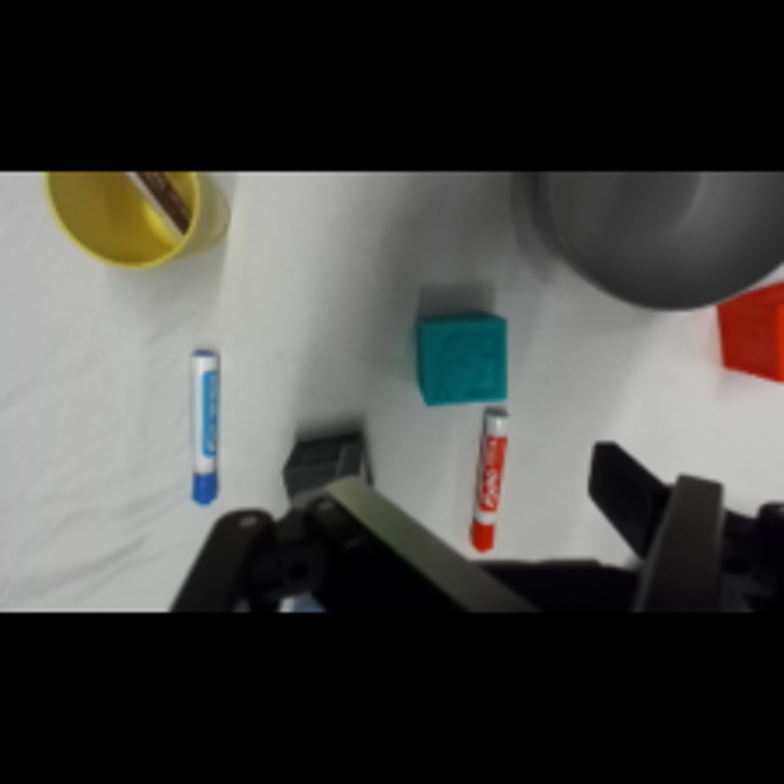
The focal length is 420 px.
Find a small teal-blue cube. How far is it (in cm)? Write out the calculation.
Position in the image: (460, 358)
Edges: (418, 360), (505, 360)
Apparent size = 505 - 418 = 87 px
Physical size ≈ 5.9 cm
Depth = focal length × physical size / apparent size = 420 × 5.9 / 87 = 28.5 cm
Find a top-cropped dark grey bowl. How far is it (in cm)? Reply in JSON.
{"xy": [659, 239], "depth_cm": 31.1}
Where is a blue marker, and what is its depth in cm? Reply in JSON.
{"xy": [204, 383], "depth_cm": 31.8}
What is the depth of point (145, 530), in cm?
36.3
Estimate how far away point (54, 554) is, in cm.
36.6
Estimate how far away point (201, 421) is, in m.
0.325
